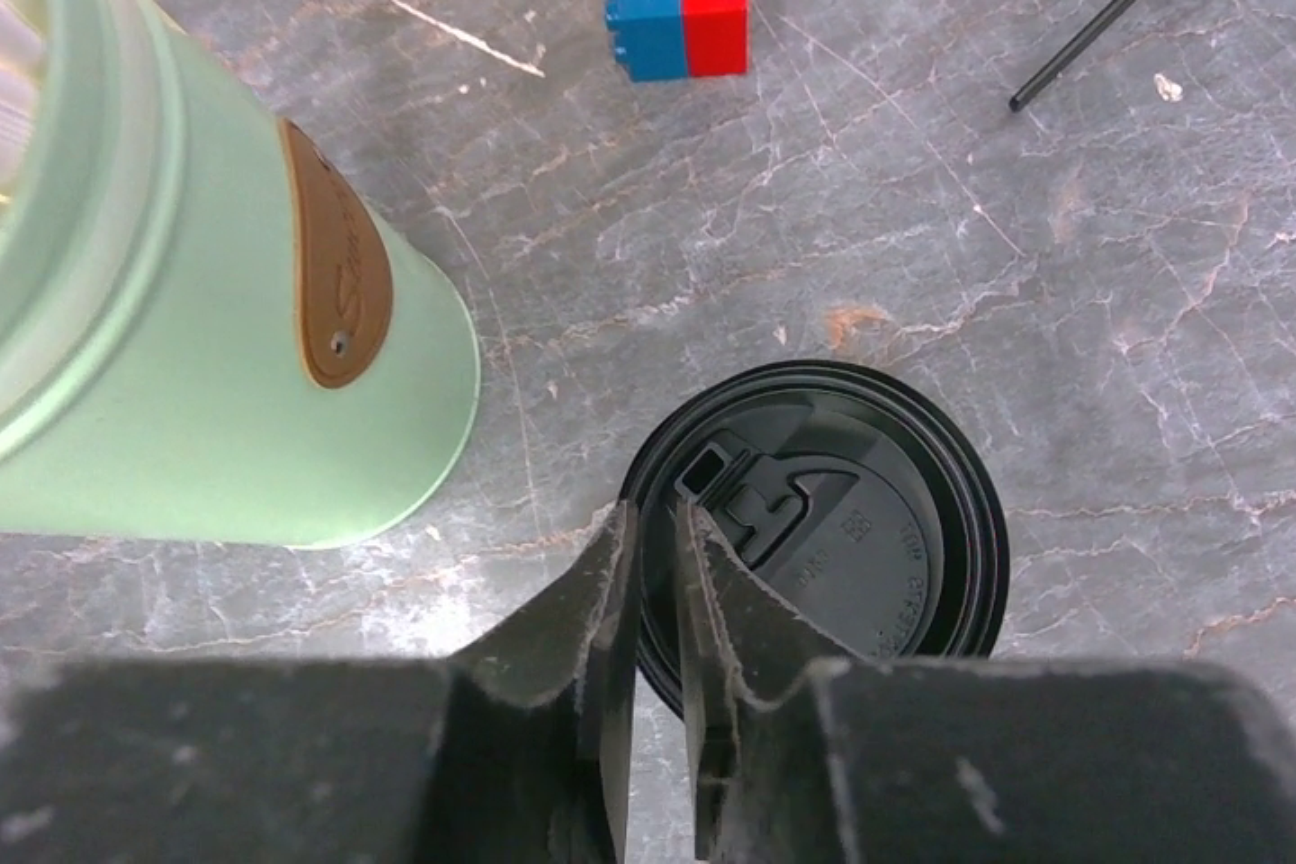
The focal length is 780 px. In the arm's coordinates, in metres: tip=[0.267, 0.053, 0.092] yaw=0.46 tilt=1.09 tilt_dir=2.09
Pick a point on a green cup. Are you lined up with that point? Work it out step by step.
Green cup: pixel (195, 368)
Going straight down, the gripper lands at: (674, 533)
Error right in the image ≈ -0.073 m
Error up in the image ≈ 0.024 m
Image right, in the arm's axes = (cos(yaw), sin(yaw)) = (cos(0.46), sin(0.46)) = (0.896, 0.444)
Image up, in the arm's axes = (-sin(yaw), cos(yaw)) = (-0.444, 0.896)
Move = error right × image right + error up × image up = -0.073 × (0.896, 0.444) + 0.024 × (-0.444, 0.896) = (-0.076, -0.011) m
Target = tip + move = (0.267, 0.053) + (-0.076, -0.011) = (0.191, 0.042) m
Length of the move = √((-0.076)² + (-0.011)²) = 0.077 m
Lined up (within 0.02 m)? 0.077 ≥ 0.02, so no
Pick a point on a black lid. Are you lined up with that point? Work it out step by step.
Black lid: pixel (830, 468)
Going straight down, the gripper lands at: (674, 533)
Error right in the image ≈ 0.037 m
Error up in the image ≈ 0.015 m
Image right, in the arm's axes = (cos(yaw), sin(yaw)) = (cos(0.46), sin(0.46)) = (0.896, 0.444)
Image up, in the arm's axes = (-sin(yaw), cos(yaw)) = (-0.444, 0.896)
Move = error right × image right + error up × image up = 0.037 × (0.896, 0.444) + 0.015 × (-0.444, 0.896) = (0.026, 0.030) m
Target = tip + move = (0.267, 0.053) + (0.026, 0.030) = (0.293, 0.083) m
Length of the move = √(0.026² + 0.030²) = 0.040 m
Lined up (within 0.02 m)? 0.040 ≥ 0.02, so no
